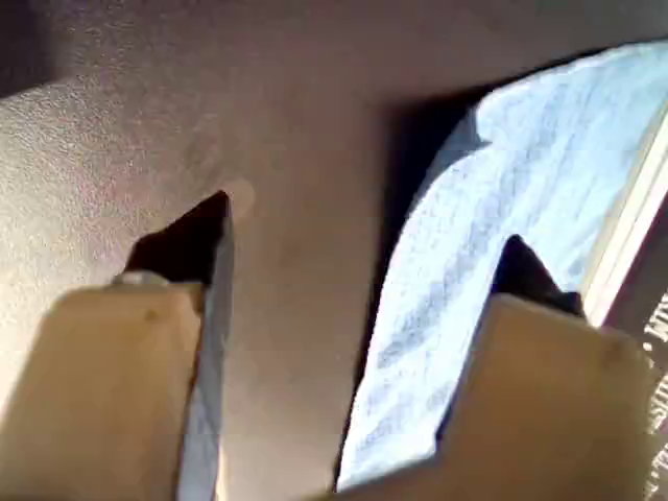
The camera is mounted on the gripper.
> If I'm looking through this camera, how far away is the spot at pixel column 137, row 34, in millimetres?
85 millimetres.
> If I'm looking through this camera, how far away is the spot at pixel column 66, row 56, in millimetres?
80 millimetres.
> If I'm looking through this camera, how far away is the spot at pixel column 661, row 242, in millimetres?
593 millimetres.
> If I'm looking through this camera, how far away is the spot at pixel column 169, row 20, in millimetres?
87 millimetres.
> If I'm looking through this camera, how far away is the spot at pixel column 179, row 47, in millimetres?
91 millimetres.
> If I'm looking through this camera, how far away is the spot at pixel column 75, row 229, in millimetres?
95 millimetres.
